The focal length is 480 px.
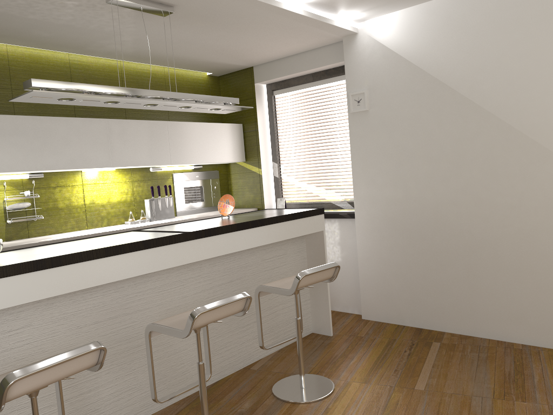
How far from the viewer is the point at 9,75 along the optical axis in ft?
12.9

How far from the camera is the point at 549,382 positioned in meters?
3.05

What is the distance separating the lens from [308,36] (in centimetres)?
431

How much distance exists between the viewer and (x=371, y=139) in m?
4.36

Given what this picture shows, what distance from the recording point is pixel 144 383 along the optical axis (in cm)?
301

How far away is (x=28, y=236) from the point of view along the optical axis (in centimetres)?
403

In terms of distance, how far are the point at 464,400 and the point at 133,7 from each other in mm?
3262

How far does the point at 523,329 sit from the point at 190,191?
137 inches

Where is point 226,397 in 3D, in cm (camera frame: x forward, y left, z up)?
(319, 34, -127)

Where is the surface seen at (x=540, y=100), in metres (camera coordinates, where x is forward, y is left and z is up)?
(3.45, -1.90, 0.77)

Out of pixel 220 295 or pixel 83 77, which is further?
pixel 83 77

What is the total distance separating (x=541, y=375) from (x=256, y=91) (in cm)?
383

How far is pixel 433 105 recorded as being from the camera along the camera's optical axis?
13.0ft

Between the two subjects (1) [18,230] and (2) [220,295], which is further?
(1) [18,230]

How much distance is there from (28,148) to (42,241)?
0.73 m

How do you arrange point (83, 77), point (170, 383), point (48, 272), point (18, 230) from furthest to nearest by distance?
1. point (83, 77)
2. point (18, 230)
3. point (170, 383)
4. point (48, 272)

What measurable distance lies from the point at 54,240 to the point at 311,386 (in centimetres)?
225

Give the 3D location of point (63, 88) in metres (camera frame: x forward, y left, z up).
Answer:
(2.67, 1.19, 0.66)

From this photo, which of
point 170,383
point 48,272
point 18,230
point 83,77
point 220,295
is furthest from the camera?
point 83,77

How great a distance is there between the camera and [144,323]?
3016 mm

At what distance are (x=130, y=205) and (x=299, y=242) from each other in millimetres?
1781

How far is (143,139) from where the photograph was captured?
14.8 feet

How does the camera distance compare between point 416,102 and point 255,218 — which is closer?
point 255,218
